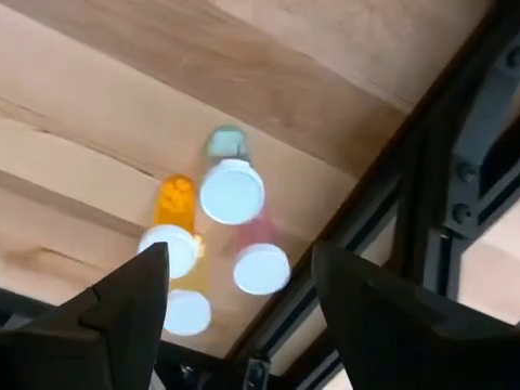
Question: What's the horizontal offset of the orange bottle seen at (174, 199) from the tool tip in this view?
(A) 0.033m right
(B) 0.033m left
Answer: B

Question: how far should the hand go to the side and up or down to be in front of the teal bottle seen at (226, 146)
Answer: 0.003m left / 0.011m up

Question: Forward distance along the gripper's pointing direction, fingertips to the orange bottle seen at (174, 199)?
(A) 0.046m
(B) 0.204m
(C) 0.427m
(D) 0.097m
Answer: D

